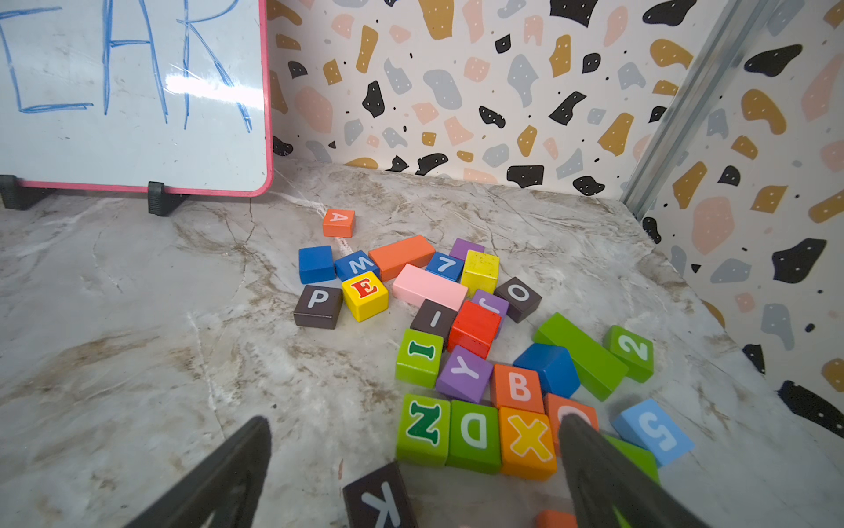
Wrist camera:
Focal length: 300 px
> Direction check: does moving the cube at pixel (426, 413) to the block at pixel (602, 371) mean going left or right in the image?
Right.
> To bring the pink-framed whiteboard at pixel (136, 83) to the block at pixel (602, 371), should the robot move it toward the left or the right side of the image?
Right.
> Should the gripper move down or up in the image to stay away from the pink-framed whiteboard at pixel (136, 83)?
Down.
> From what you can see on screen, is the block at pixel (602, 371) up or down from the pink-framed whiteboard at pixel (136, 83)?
Down.
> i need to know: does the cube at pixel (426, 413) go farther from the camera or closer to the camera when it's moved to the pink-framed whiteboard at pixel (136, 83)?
Farther.
